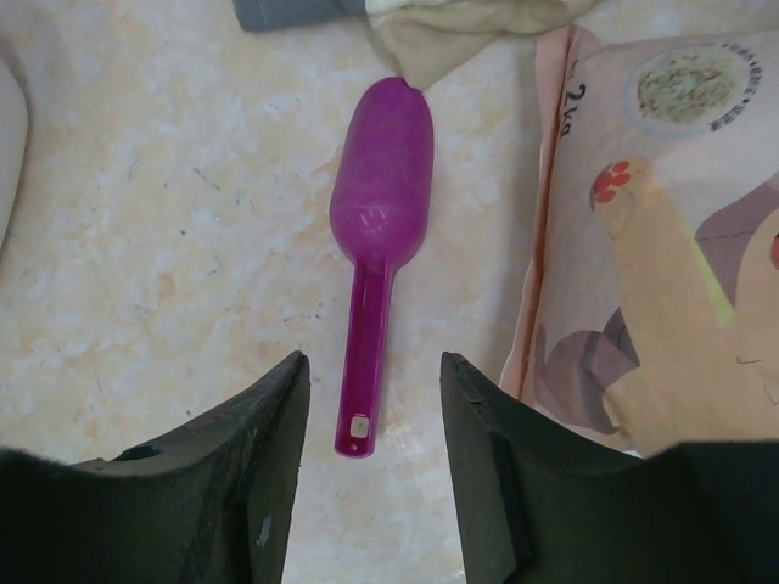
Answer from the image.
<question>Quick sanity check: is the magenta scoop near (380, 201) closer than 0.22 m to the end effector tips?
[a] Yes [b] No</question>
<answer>a</answer>
